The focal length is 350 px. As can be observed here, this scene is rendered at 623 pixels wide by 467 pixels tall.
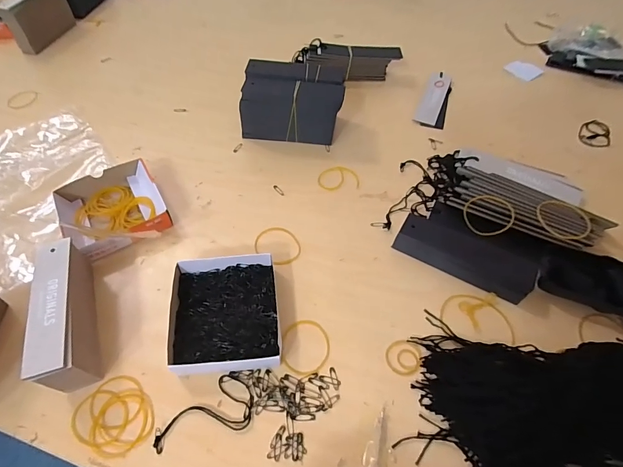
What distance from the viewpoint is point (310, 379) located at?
0.31 m

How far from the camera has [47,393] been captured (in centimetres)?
28.2

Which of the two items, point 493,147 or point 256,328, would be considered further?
point 493,147

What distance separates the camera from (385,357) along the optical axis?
32.5 centimetres

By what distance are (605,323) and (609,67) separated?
1.453 ft

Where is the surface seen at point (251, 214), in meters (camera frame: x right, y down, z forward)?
(-0.073, -0.022, 0.410)

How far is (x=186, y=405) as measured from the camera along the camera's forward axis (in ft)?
0.95

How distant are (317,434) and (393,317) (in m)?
0.12

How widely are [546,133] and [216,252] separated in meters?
0.47

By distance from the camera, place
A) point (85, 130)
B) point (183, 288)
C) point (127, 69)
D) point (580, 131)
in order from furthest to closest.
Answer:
1. point (127, 69)
2. point (580, 131)
3. point (85, 130)
4. point (183, 288)

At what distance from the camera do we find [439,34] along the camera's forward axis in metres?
0.69

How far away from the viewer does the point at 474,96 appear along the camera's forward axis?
0.56 metres

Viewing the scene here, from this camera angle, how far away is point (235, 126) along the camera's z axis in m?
0.50

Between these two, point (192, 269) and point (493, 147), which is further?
point (493, 147)

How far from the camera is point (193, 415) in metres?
0.28

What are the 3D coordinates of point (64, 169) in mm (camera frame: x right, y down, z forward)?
(-324, -84, 428)

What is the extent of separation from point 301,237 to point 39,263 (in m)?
0.25

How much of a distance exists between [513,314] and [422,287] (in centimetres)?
8.4

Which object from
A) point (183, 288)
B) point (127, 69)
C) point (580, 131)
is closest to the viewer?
point (183, 288)

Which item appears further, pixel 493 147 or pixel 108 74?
pixel 108 74

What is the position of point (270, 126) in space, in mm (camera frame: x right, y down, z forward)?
(-56, -144, 470)

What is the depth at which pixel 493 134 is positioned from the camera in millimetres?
509

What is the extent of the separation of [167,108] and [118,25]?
316 millimetres
